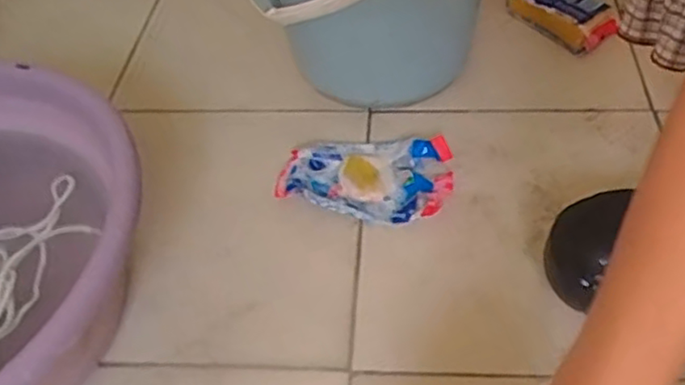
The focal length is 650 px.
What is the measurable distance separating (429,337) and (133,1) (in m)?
0.70

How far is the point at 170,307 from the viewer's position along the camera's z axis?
565 millimetres

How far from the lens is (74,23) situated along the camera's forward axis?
95.4cm

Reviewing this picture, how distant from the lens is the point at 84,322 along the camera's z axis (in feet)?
1.36

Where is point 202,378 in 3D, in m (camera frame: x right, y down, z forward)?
(-0.110, 0.146, 0.520)

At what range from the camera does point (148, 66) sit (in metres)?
0.78

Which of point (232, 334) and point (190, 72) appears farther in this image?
point (190, 72)

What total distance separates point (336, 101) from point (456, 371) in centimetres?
33.3

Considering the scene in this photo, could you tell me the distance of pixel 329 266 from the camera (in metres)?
0.59

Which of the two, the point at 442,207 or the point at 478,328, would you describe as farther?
the point at 442,207

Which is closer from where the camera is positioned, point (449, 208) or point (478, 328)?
point (478, 328)

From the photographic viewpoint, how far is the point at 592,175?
622 mm

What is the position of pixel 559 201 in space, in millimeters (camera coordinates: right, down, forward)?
(207, 8, 609)

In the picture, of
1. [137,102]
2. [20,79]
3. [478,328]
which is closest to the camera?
[478,328]

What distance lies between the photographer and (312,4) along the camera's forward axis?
0.57 meters

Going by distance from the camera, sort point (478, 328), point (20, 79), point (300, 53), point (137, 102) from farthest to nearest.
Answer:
point (137, 102) > point (300, 53) > point (20, 79) > point (478, 328)

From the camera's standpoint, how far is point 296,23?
61.2 centimetres

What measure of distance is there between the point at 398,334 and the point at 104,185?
0.905 ft

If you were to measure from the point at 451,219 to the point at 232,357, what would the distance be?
0.740 ft

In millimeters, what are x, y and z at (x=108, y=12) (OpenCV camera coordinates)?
(-341, -264, 959)

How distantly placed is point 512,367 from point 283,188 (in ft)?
0.88

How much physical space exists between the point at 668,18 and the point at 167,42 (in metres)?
0.60

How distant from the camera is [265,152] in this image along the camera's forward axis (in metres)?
0.71
